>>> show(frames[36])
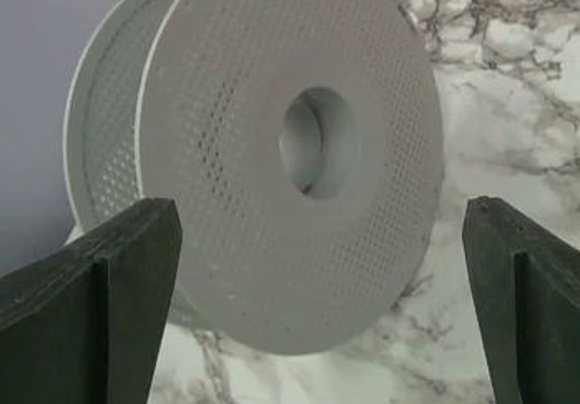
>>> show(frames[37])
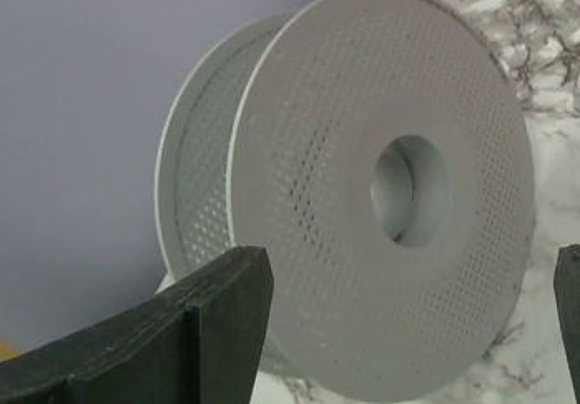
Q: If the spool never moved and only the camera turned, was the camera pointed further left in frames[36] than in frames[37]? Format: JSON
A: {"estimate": "no"}
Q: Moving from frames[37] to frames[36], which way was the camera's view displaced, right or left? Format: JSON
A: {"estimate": "right"}
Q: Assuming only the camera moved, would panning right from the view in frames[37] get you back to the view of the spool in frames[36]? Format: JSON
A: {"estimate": "yes"}
